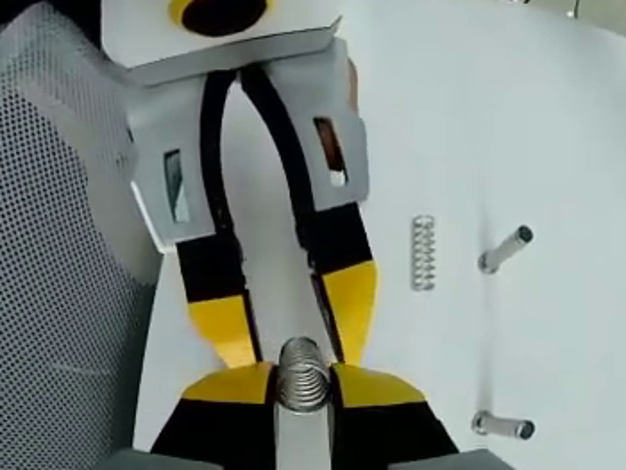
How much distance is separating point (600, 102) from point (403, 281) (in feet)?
1.153

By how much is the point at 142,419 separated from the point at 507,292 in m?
0.269

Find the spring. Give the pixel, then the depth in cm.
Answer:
[306, 381], 11.7 cm

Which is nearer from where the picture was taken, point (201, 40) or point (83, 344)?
point (201, 40)

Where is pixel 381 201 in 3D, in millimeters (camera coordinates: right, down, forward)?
(52, -25, 282)

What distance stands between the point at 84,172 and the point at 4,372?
140mm

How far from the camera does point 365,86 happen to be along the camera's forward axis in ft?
1.099

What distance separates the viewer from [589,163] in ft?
1.008

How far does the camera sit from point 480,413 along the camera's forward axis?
216 mm

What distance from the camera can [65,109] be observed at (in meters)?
0.194

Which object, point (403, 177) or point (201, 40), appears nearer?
point (201, 40)

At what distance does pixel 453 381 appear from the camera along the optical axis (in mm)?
227

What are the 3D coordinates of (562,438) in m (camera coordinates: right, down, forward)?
(0.185, 0.151, 0.204)

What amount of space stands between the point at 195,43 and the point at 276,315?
0.184m

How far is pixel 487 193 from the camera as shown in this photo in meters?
0.288

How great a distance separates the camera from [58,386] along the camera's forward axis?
187mm

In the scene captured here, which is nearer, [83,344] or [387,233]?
[83,344]

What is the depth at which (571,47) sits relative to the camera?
1.226ft
